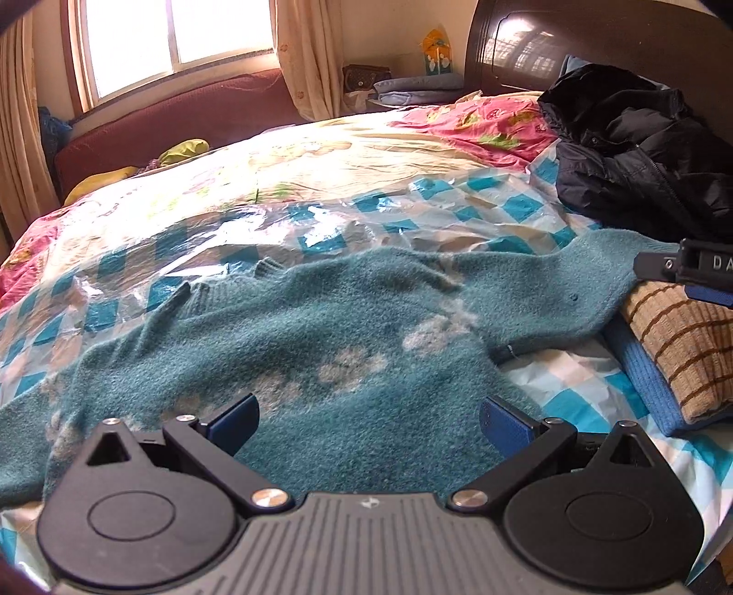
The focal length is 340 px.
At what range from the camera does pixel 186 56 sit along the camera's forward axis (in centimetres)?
149.5

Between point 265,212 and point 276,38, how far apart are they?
1.727 metres

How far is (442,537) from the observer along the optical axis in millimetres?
50

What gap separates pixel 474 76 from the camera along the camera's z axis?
1119mm

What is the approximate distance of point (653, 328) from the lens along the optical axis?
227 mm

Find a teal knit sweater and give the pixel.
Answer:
[321,329]

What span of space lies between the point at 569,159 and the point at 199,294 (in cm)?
61.9

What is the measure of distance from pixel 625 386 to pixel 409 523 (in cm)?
30.8

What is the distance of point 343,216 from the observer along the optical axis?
47.5cm

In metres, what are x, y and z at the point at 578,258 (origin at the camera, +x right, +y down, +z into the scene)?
(0.244, -0.069, 0.341)

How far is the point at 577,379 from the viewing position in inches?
9.72

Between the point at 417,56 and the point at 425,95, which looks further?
the point at 417,56

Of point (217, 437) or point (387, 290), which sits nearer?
point (217, 437)

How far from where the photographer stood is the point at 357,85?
1.689 metres

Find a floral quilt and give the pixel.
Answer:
[321,155]

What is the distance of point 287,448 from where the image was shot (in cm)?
22.9

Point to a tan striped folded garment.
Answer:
[682, 347]

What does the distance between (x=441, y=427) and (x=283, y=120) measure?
2016mm

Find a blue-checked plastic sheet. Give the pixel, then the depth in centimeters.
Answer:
[412, 215], 47.4 centimeters

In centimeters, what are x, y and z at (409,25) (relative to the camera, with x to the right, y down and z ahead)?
(23.7, -175.7, 148.4)

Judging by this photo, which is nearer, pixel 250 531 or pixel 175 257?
pixel 250 531
